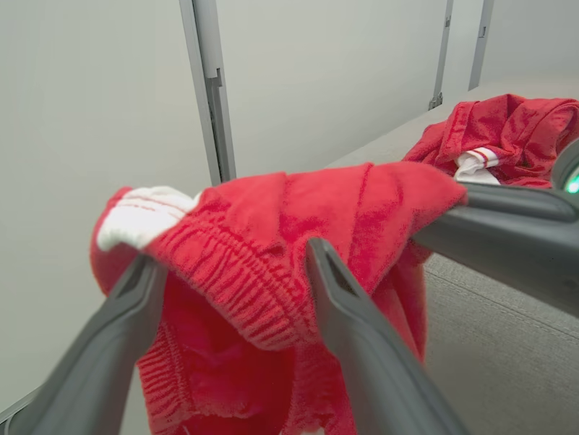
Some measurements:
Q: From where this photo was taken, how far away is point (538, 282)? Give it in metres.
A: 0.102 m
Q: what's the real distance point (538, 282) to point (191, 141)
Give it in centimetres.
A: 65.6 cm
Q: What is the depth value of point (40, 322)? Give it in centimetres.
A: 54.6 cm
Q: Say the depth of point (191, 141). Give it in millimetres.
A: 681 mm
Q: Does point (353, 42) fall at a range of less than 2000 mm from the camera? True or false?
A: true
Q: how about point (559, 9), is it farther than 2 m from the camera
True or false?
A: false
